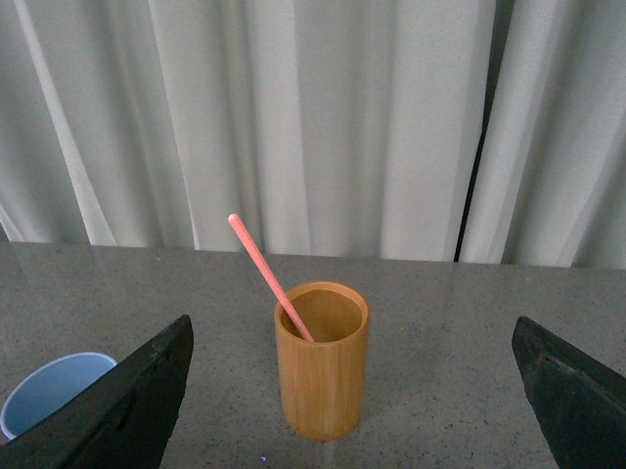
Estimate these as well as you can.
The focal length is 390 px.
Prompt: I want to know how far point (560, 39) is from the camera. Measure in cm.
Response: 45.4 cm from the camera.

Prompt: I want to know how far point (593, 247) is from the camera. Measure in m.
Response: 0.612 m or so.

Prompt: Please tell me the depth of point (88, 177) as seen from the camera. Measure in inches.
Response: Roughly 23.5 in from the viewpoint.

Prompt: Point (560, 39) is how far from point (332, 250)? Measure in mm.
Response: The distance is about 409 mm.

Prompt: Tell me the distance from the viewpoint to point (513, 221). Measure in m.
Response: I'd say 0.606 m.

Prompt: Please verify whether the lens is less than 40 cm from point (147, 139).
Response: No.

